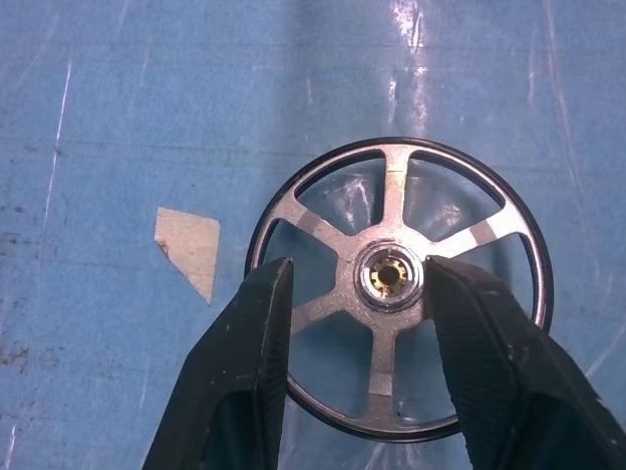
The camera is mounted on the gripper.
Operator: So how far away from us is point column 613, row 250 in this picture? Report lengths in centimetres. Digits only.
Robot: 12.7
Operator: Find the depth of point column 187, row 48. Report lengths in centimetres. Digits only.
Robot: 15.2
Operator: Camera-to-point column 75, row 199 range? Report lengths in centimetres. Digits only.
Robot: 15.7
Operator: Point column 351, row 306 is how far from the camera? Report lengths in centimetres. Digits only.
Robot: 10.9
